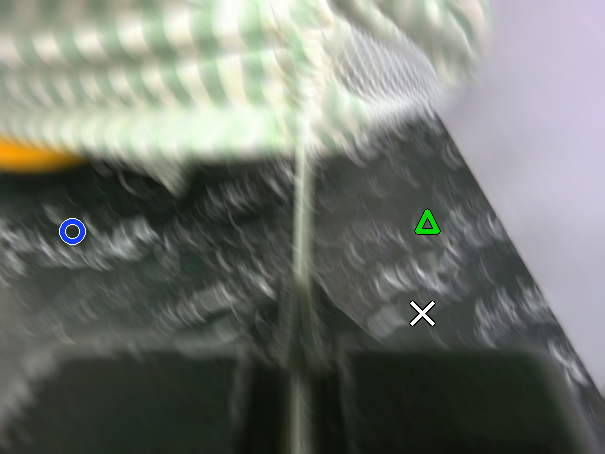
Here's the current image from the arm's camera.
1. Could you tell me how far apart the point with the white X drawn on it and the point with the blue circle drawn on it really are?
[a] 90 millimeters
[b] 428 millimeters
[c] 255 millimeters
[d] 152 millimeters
b
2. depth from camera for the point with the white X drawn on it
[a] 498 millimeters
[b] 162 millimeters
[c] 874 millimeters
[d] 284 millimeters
a
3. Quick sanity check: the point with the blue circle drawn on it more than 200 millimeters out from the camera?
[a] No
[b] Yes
b
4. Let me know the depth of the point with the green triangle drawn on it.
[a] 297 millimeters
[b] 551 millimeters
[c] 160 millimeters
b
